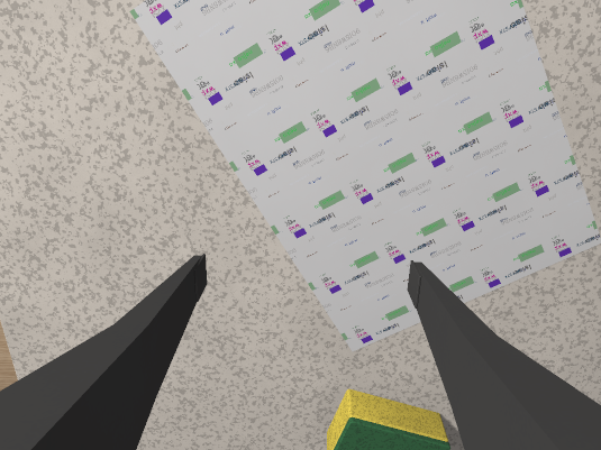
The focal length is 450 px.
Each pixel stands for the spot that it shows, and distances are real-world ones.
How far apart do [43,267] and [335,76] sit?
0.875 feet

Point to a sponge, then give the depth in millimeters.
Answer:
(385,440), 361 millimeters

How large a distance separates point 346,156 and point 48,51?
20.3 centimetres

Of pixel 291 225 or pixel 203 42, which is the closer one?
pixel 203 42

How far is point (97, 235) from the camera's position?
13.47 inches

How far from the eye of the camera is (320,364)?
38.2 centimetres

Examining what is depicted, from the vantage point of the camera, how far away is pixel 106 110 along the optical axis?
0.306 m

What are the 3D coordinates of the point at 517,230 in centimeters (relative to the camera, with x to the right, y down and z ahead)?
(16.1, 0.4, 32.7)

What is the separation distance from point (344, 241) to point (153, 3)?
20.0 cm

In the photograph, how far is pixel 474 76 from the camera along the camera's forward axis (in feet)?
0.943

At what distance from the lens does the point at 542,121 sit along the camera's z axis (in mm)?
296

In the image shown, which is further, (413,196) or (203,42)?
(413,196)

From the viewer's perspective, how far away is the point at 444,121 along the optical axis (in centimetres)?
29.9

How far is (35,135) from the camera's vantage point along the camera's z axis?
0.314 metres

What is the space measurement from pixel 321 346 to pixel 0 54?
0.309 m

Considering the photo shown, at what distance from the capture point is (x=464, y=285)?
0.346m

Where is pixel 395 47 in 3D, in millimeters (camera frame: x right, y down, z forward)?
(60, -111, 283)
